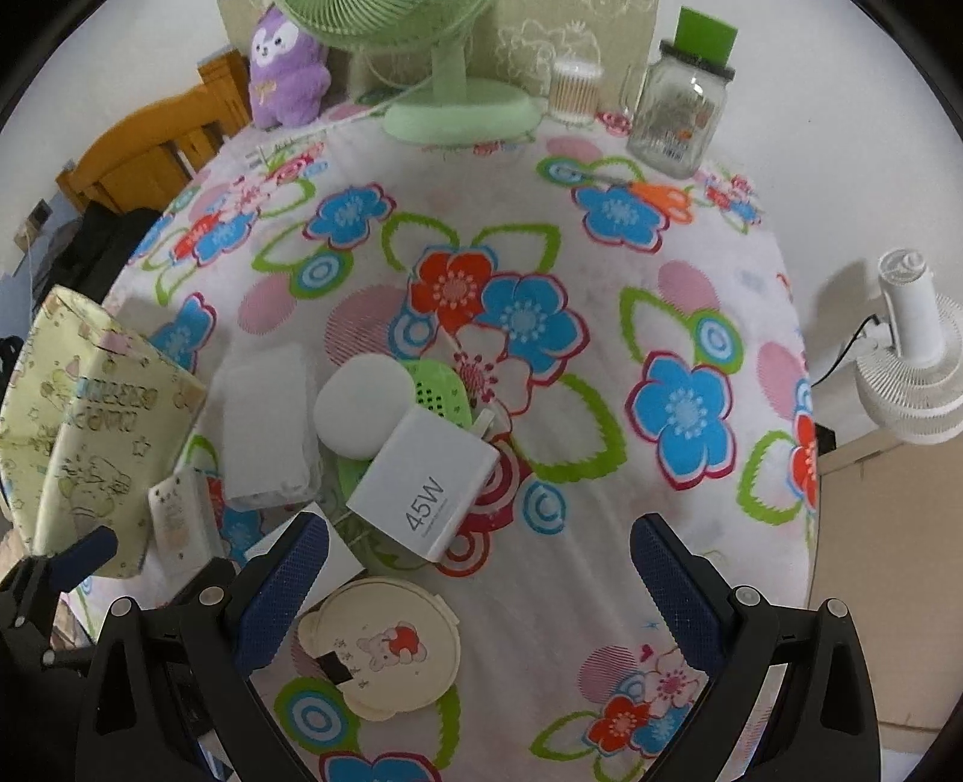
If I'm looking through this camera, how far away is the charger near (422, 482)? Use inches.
About 6.0 in.

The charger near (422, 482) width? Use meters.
About 0.046 m.

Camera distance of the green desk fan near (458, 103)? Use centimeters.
About 29.3 cm.

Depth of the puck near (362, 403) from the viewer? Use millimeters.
About 176 mm.

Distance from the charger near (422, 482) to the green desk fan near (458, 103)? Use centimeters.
About 38.4 cm.

